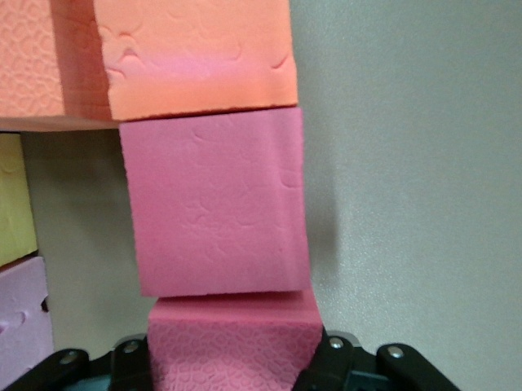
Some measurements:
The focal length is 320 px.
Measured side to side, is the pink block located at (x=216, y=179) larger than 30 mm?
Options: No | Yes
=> Yes
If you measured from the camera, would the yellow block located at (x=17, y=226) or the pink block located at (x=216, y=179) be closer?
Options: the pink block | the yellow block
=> the pink block
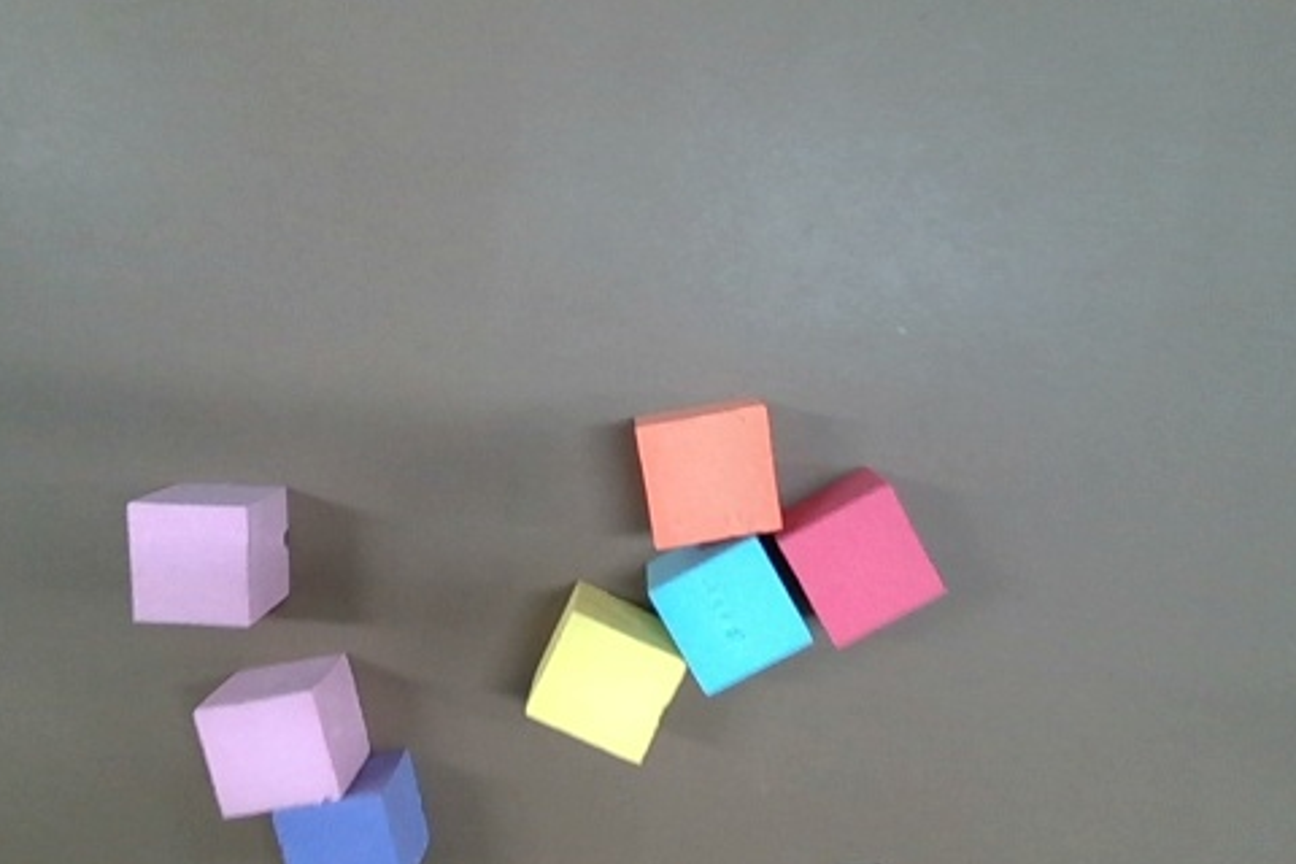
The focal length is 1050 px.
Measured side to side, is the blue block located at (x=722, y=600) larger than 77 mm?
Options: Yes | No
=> No
